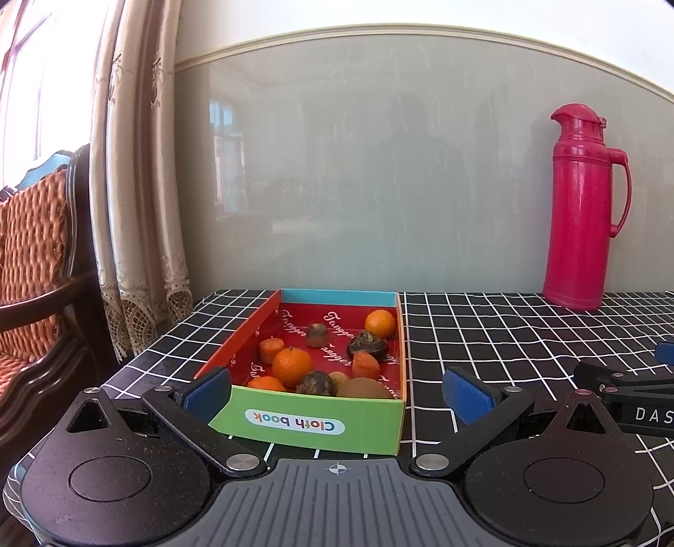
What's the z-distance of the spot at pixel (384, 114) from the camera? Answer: 57.6 centimetres
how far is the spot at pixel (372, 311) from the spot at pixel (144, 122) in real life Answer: 61.0 centimetres
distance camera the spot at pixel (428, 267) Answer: 63.3 centimetres
